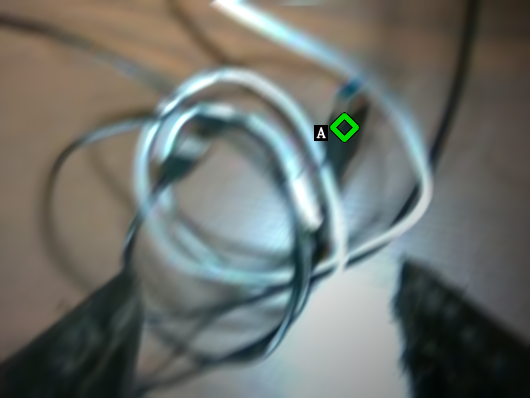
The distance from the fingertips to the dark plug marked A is 11.8 cm.
